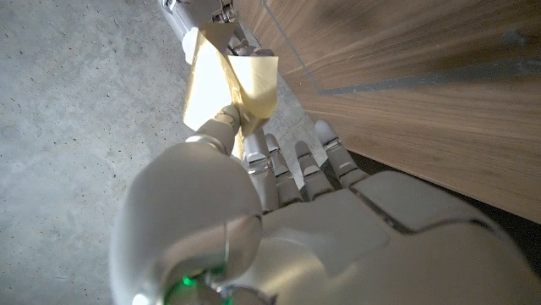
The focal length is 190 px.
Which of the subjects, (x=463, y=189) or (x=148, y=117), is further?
(x=148, y=117)

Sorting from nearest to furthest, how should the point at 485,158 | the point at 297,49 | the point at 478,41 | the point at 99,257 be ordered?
the point at 478,41, the point at 485,158, the point at 297,49, the point at 99,257

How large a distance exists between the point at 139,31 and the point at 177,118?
28.5 centimetres

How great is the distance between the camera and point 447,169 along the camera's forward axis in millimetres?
369

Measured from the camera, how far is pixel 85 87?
0.648m

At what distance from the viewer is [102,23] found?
0.623 metres

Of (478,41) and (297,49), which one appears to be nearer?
(478,41)

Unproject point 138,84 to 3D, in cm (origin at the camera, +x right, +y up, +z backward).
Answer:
(-46.3, 24.2, -67.9)

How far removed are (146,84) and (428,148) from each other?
2.786 ft

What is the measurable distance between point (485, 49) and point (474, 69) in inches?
0.97

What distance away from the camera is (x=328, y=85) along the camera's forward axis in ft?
1.705

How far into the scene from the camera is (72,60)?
2.051ft

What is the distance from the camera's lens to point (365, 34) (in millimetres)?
311

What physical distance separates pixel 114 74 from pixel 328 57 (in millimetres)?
712

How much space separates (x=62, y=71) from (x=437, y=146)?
1061 mm

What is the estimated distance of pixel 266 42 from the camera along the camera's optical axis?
66.0cm

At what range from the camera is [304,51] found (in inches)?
19.72

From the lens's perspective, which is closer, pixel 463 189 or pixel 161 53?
pixel 463 189

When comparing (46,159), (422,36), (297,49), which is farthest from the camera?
(46,159)

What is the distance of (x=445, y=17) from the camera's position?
21.1cm

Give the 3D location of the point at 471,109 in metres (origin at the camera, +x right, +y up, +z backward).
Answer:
(0.279, 0.060, -0.257)

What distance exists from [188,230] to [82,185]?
0.947 meters

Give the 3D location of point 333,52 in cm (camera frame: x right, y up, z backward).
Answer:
(14.6, 21.0, -40.9)
